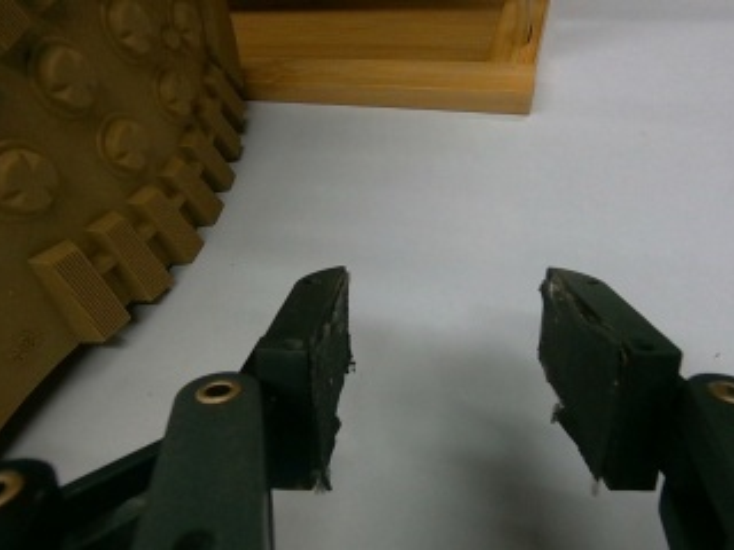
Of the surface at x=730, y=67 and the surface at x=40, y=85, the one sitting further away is the surface at x=730, y=67.
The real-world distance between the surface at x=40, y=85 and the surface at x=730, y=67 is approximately 9.2 inches.
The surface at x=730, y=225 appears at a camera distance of 5.6 inches.
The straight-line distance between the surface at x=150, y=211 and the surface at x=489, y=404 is 4.3 inches.
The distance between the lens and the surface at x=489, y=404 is 4.8 inches.
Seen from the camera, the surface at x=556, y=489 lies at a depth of 4.3 inches.
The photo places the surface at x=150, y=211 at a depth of 5.9 inches.
